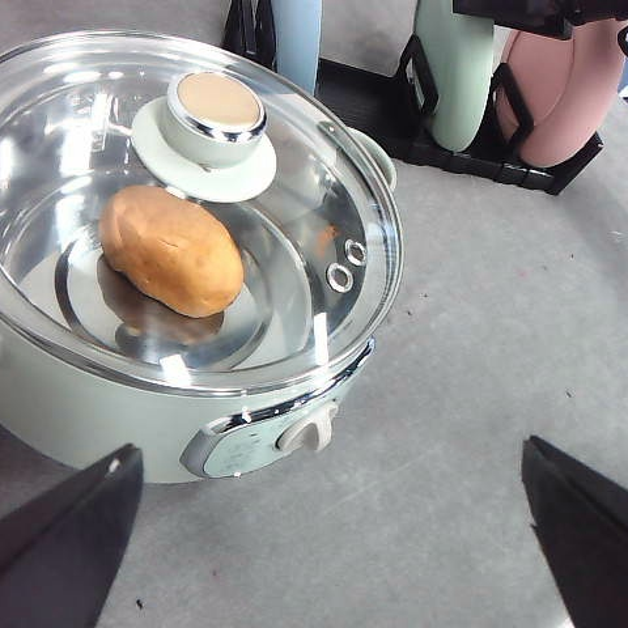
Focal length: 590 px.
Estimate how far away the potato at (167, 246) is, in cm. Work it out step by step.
Actual size ≈ 8.9 cm
Edge pixels: (104, 211), (241, 288)
Size in pixels = √((241 - 104)² + (288 - 211)²) = 157 px
Distance from the camera = focal length · actual size / size in pixels = 590 · 8.9 / 157 = 33.4 cm
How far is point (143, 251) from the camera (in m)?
0.340
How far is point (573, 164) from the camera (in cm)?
68.8
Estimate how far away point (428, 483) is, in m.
0.439
